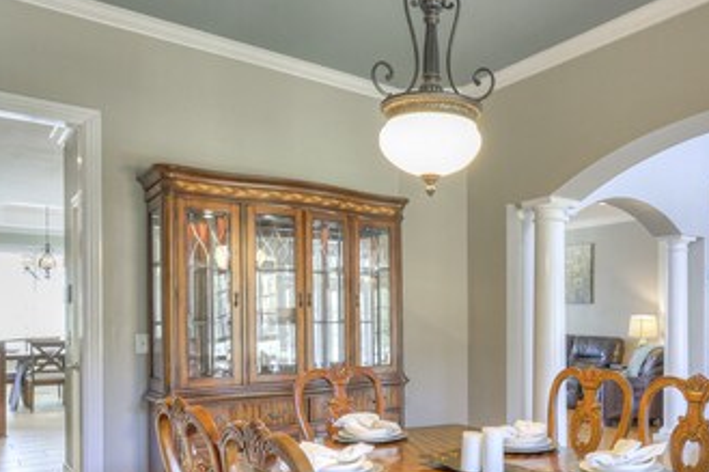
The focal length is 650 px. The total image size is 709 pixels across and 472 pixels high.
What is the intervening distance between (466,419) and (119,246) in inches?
102

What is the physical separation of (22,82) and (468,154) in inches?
97.6

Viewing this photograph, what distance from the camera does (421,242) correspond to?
471 centimetres

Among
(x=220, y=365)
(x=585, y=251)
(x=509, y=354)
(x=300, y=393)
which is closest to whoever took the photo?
(x=300, y=393)

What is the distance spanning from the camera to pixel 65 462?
17.4 feet

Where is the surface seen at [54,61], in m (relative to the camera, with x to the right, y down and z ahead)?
(-1.46, -0.85, 3.78)

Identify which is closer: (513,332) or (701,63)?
(701,63)

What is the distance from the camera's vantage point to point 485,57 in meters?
4.15

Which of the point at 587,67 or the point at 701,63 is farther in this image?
the point at 587,67

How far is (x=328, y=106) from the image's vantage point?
14.9 feet

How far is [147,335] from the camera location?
383 cm

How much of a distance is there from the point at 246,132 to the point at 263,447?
3.17 m

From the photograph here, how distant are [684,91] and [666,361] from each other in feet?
12.3

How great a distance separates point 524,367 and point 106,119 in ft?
9.32

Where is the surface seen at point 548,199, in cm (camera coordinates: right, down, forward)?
(124, -23, 404)

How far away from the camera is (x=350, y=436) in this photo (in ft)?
8.35

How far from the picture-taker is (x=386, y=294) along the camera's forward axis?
417 cm

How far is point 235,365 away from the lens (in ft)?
12.0

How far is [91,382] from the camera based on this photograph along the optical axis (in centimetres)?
365

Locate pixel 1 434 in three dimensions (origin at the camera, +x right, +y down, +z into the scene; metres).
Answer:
(-3.46, 2.03, 7.08)

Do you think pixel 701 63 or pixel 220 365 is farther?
pixel 220 365

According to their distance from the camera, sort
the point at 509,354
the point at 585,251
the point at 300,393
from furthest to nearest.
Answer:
the point at 585,251 > the point at 509,354 > the point at 300,393

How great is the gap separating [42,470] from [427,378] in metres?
3.22
